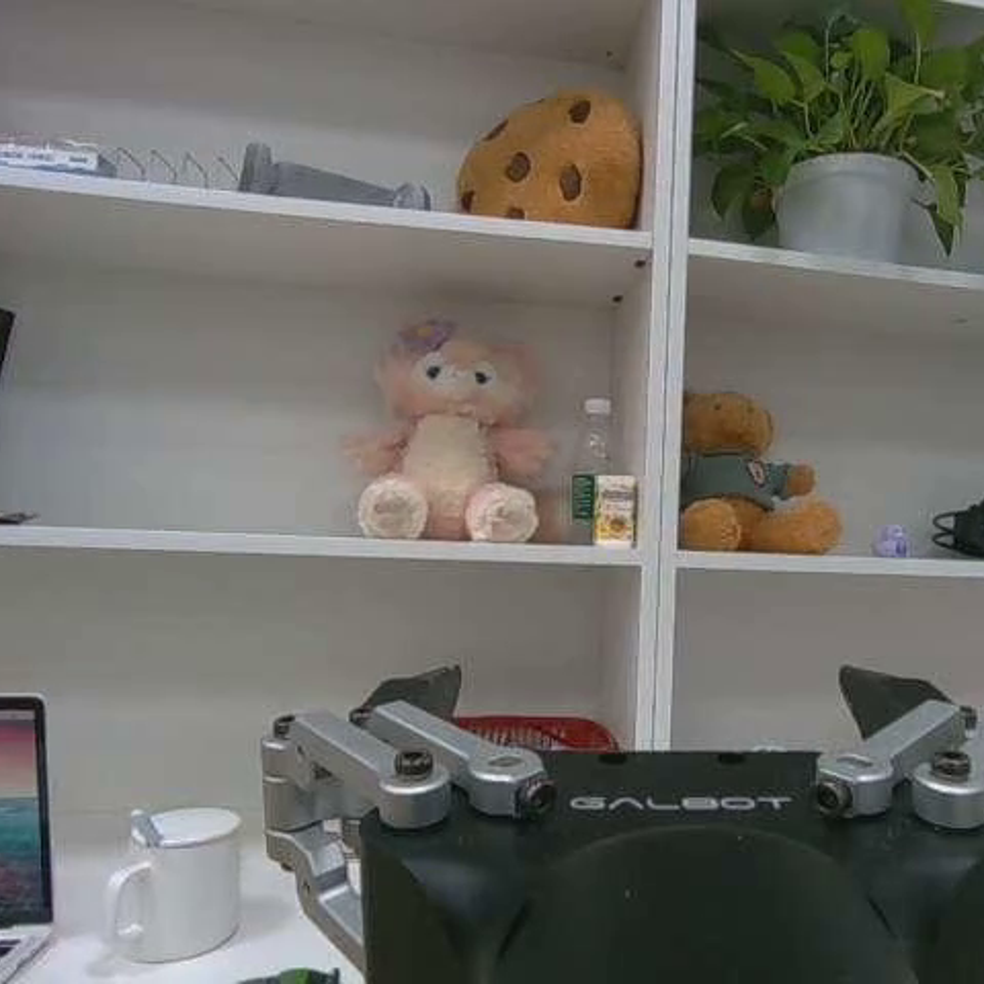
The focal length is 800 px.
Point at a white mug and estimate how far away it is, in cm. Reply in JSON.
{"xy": [183, 882], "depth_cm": 64.7}
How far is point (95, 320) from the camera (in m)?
0.984
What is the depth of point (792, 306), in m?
1.053
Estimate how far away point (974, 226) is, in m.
1.198
